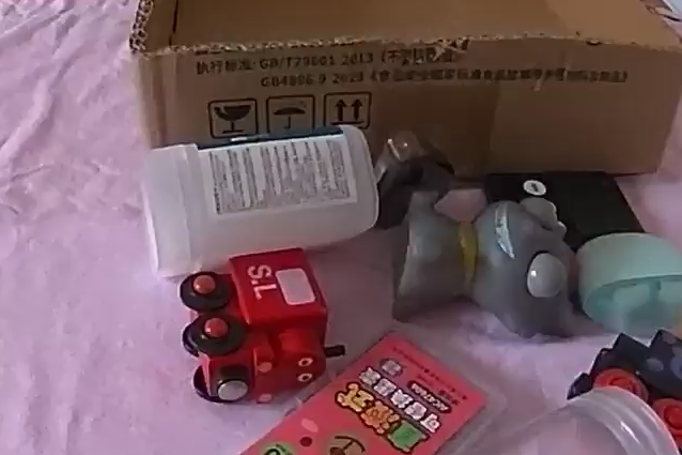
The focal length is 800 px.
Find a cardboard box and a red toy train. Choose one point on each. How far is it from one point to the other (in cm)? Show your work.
Cardboard box: pixel (487, 55), depth ~ 31.5 cm
Red toy train: pixel (257, 334), depth ~ 27.1 cm
Offset across the image ~ 14.8 cm
Depth offset = 31.5 - 27.1 = 4.4 cm
Total distance = sqrt(offset across the image**2 + depth offset**2) = sqrt(14.8**2 + 4.4**2) = 15.4 cm
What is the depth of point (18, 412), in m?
0.276
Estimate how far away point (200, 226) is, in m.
0.274
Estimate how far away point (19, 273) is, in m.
0.325
